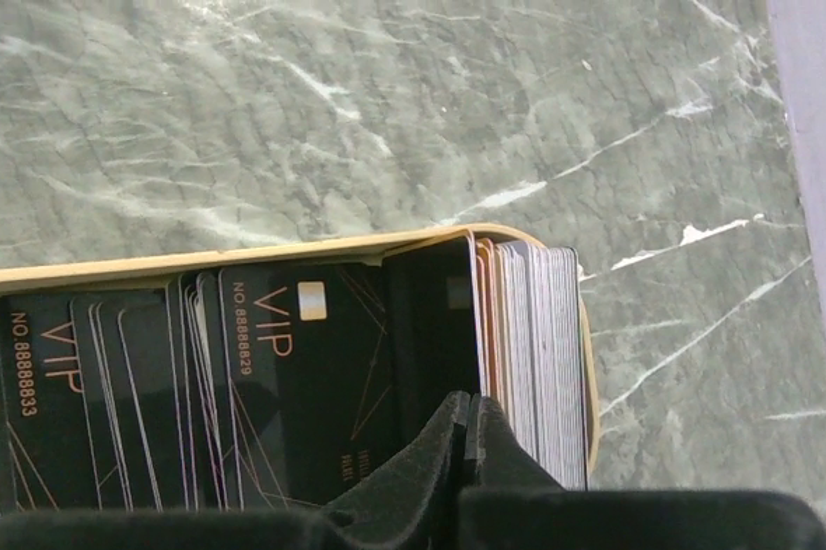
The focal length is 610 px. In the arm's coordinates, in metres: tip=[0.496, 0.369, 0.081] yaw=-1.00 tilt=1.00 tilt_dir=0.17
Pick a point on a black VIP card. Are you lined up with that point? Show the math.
Black VIP card: at (305, 308)
Where the gripper would land if lowered vertically: (395, 393)
Gap right in the picture ~ -0.028 m
Gap up in the picture ~ 0.026 m
Picture right, in the arm's axes = (cos(yaw), sin(yaw)) = (cos(-1.00), sin(-1.00)) = (0.540, -0.841)
Picture up, in the arm's axes = (-sin(yaw), cos(yaw)) = (0.841, 0.540)
Move = gap right * picture right + gap up * picture up = -0.028 * (0.540, -0.841) + 0.026 * (0.841, 0.540) = (0.007, 0.038) m
New position = tip + move = (0.496, 0.369) + (0.007, 0.038) = (0.503, 0.407) m
Length of the move = sqrt(0.007**2 + 0.038**2) = 0.039 m
Lined up (within 0.02 m)? 0.039 >= 0.02, so no
